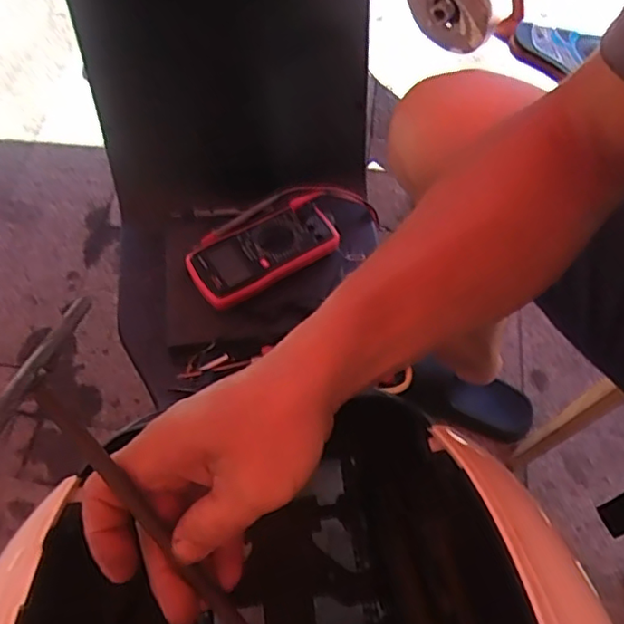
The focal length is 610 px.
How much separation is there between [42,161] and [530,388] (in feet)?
3.117

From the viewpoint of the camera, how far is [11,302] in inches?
40.16

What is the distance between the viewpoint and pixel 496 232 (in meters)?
0.321

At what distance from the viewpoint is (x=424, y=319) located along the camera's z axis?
1.023 feet

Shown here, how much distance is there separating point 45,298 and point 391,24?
0.937 metres

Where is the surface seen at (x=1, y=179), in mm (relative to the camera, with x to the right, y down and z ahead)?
(-561, -239, 1096)

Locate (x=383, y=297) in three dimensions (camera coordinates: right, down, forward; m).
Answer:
(0.036, -0.007, 0.305)

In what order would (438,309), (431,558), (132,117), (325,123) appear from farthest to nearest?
1. (325,123)
2. (132,117)
3. (431,558)
4. (438,309)

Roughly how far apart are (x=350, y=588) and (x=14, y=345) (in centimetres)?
70.3

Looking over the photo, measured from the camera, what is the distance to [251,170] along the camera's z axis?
1.021 meters

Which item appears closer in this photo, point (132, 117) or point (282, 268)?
point (282, 268)

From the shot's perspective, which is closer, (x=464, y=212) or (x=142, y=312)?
(x=464, y=212)

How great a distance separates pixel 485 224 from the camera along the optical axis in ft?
1.046

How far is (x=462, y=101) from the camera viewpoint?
0.447m

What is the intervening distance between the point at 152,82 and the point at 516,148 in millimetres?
597

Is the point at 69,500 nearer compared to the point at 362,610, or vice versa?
the point at 69,500

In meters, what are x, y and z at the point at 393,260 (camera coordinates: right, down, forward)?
(0.042, -0.027, 0.316)

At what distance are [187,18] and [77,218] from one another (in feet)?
1.710

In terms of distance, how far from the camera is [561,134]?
316 millimetres

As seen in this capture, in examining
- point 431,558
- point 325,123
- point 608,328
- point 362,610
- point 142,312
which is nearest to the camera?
point 608,328

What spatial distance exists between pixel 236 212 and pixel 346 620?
1.649 ft

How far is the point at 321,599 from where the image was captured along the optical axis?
2.077 feet

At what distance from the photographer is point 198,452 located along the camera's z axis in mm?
268
